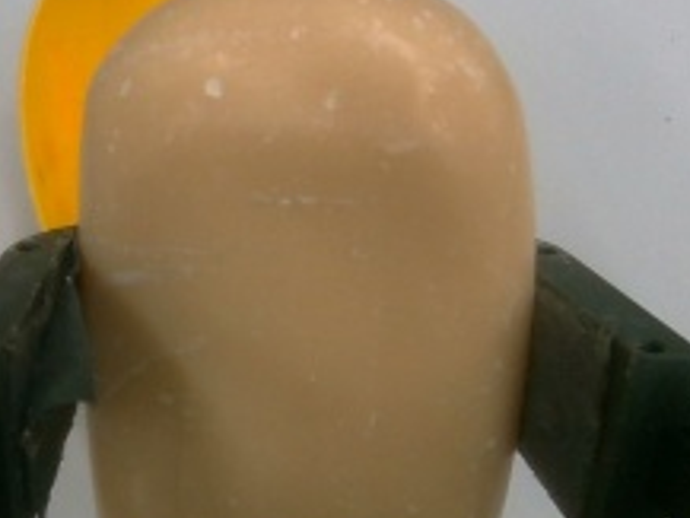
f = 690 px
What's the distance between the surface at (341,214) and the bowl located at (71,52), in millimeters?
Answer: About 123 mm
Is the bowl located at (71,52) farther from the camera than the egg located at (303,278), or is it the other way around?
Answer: The bowl
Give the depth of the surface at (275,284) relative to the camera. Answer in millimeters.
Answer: About 76 mm
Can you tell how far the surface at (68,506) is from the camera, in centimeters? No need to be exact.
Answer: About 18 cm
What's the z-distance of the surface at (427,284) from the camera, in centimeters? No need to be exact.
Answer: About 8 cm
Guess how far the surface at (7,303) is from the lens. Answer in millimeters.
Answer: About 69 mm
